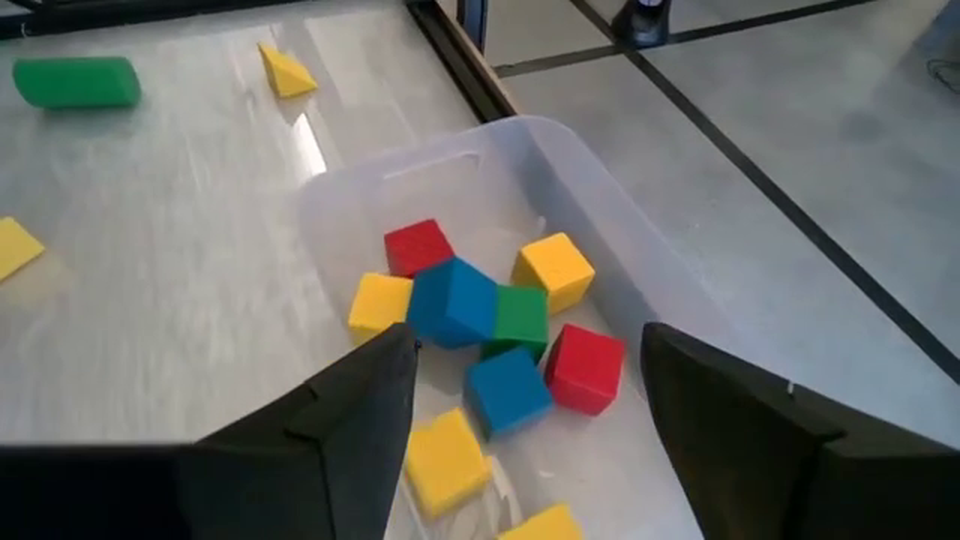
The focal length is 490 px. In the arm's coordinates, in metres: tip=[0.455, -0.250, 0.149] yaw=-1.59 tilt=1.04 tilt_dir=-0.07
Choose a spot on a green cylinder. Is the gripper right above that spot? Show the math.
Green cylinder: at (78, 80)
Where the gripper would land: (481, 497)
Offset right in the image ~ -0.274 m
Offset up in the image ~ 0.250 m
Image right, in the arm's axes = (cos(yaw), sin(yaw)) = (cos(-1.59), sin(-1.59)) = (-0.019, -1.000)
Image up, in the arm's axes = (-sin(yaw), cos(yaw)) = (1.000, -0.019)
Move = offset right * image right + offset up * image up = -0.274 * (-0.019, -1.000) + 0.250 * (1.000, -0.019) = (0.255, 0.269) m
New position = tip + move = (0.455, -0.250) + (0.255, 0.269) = (0.710, 0.019) m
Distance to move = sqrt(0.255**2 + 0.269**2) = 0.371 m
Lined up (within 0.02 m)? 0.371 >= 0.02, so no
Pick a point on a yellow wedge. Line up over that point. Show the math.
Yellow wedge: at (285, 68)
Where the gripper would land: (481, 497)
Offset right in the image ~ -0.146 m
Offset up in the image ~ 0.285 m
Image right, in the arm's axes = (cos(yaw), sin(yaw)) = (cos(-1.59), sin(-1.59)) = (-0.019, -1.000)
Image up, in the arm's axes = (-sin(yaw), cos(yaw)) = (1.000, -0.019)
Move = offset right * image right + offset up * image up = -0.146 * (-0.019, -1.000) + 0.285 * (1.000, -0.019) = (0.288, 0.141) m
New position = tip + move = (0.455, -0.250) + (0.288, 0.141) = (0.743, -0.109) m
Distance to move = sqrt(0.288**2 + 0.141**2) = 0.321 m
Lined up before the move (within 0.02 m)? 0.321 >= 0.02, so no
